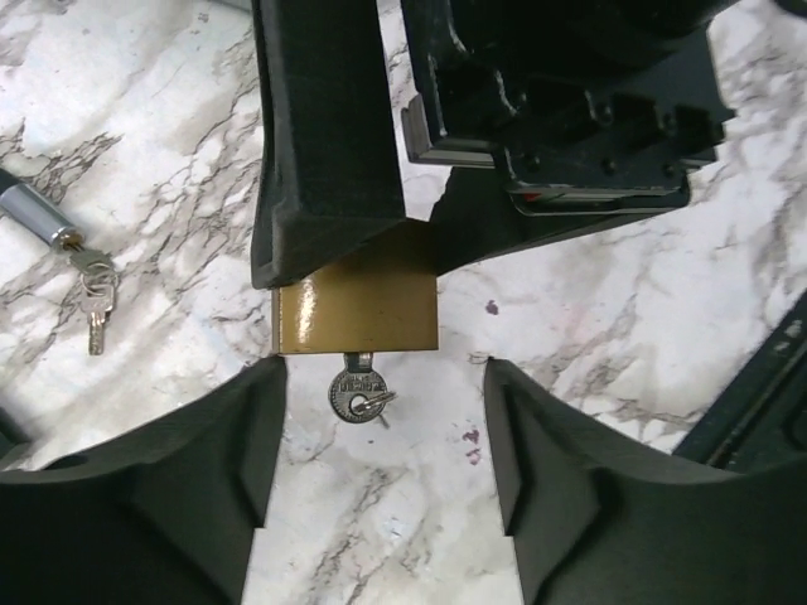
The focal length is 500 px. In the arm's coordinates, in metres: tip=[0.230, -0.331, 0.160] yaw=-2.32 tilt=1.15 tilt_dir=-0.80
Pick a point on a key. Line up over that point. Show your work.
Key: at (96, 301)
Spot straight below the gripper: (381, 379)
Gap right in the image ≈ -0.156 m
Gap up in the image ≈ 0.058 m
Image right, in the arm's axes = (cos(yaw), sin(yaw)) = (cos(-2.32), sin(-2.32)) = (-0.681, -0.732)
Image up, in the arm's axes = (-sin(yaw), cos(yaw)) = (0.732, -0.681)
Move = gap right * image right + gap up * image up = -0.156 * (-0.681, -0.732) + 0.058 * (0.732, -0.681) = (0.149, 0.075) m
New position = tip + move = (0.230, -0.331) + (0.149, 0.075) = (0.379, -0.256) m
Length of the move = sqrt(0.149^2 + 0.075^2) = 0.167 m
Lined up already (within 0.02 m)? 0.167 >= 0.02, so no
